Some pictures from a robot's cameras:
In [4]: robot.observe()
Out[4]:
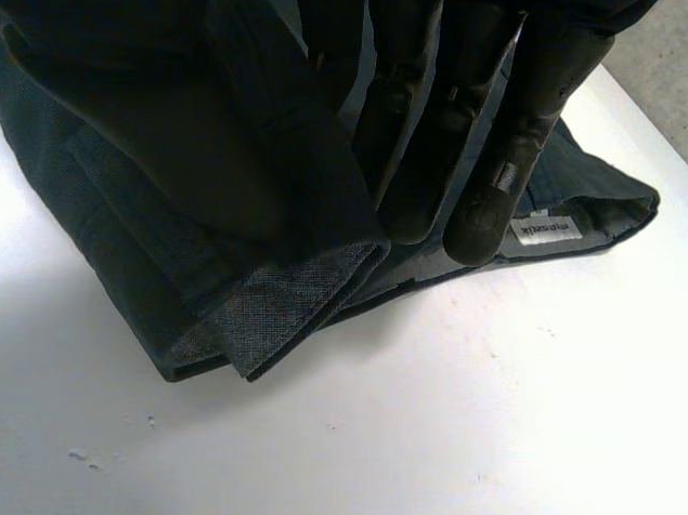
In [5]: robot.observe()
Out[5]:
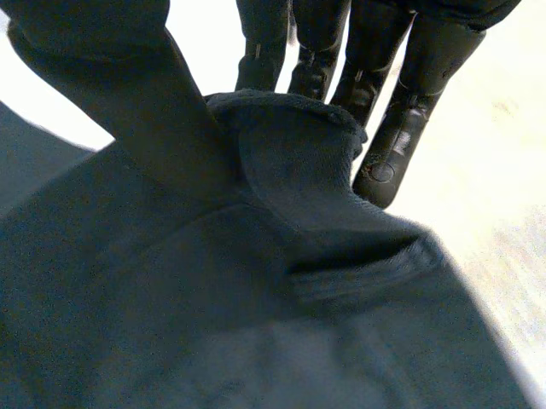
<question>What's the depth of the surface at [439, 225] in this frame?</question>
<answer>Roughly 69.1 centimeters</answer>
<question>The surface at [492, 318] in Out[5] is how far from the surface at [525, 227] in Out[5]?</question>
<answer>Roughly 17.3 centimeters</answer>
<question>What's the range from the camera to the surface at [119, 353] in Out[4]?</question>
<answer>Roughly 12.2 centimeters</answer>
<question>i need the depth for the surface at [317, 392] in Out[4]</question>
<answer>Roughly 14.5 centimeters</answer>
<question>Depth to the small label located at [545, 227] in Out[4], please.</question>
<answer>Roughly 26.2 centimeters</answer>
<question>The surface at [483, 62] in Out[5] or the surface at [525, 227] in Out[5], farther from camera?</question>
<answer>The surface at [483, 62] in Out[5]</answer>
